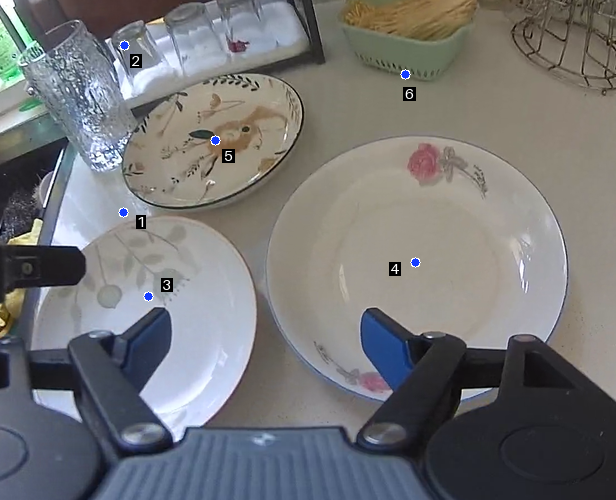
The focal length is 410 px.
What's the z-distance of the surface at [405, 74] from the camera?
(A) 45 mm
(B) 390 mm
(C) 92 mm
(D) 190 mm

(B)

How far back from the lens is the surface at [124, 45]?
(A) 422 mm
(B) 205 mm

(A)

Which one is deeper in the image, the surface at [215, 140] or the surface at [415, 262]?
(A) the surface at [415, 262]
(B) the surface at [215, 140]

(B)

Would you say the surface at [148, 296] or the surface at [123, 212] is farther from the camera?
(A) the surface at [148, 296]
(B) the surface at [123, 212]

(B)

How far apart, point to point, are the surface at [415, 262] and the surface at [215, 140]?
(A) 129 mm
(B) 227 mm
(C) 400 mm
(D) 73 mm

(B)

